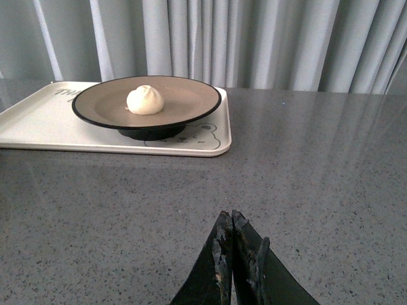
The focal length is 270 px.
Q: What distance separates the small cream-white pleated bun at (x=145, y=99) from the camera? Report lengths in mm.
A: 420 millimeters.
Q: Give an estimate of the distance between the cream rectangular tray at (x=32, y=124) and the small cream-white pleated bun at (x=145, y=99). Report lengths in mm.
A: 208 millimeters.
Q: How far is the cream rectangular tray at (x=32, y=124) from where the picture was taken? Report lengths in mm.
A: 456 millimeters.
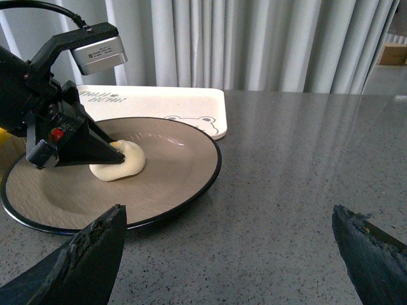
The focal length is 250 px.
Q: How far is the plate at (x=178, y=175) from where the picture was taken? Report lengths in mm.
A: 299 millimeters.
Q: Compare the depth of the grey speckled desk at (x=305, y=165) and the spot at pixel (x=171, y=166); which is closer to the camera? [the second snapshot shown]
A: The spot at pixel (x=171, y=166).
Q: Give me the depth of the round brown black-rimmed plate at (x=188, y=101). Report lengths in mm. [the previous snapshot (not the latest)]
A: 477 millimeters.
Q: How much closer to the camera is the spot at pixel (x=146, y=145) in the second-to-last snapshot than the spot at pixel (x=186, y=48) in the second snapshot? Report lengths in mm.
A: 247 millimeters.
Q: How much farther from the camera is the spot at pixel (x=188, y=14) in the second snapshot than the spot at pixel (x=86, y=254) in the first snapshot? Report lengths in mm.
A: 363 millimeters.
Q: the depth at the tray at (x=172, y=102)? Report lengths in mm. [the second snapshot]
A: 596 millimeters.
